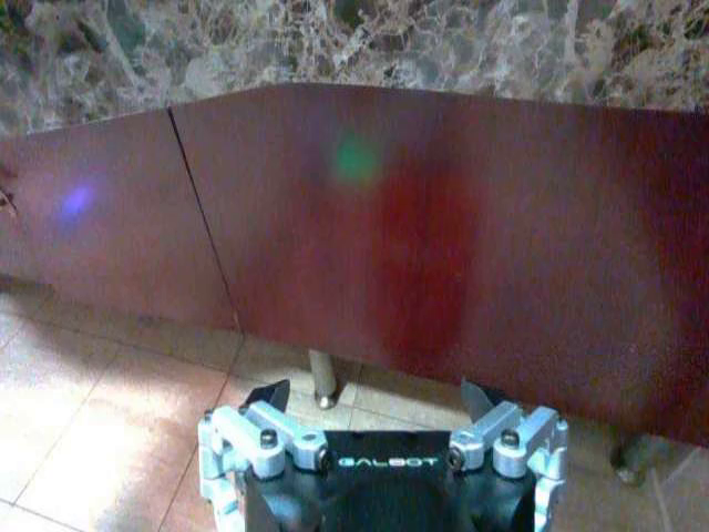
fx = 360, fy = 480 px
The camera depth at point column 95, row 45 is 10.9 inches.
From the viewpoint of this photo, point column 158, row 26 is 11.1 inches away.
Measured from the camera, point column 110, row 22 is 10.7 inches away.
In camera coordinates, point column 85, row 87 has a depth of 11.5 inches.
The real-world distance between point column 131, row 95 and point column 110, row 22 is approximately 1.7 inches.
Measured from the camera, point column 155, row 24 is 11.0 inches away.
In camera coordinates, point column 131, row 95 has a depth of 12.0 inches.
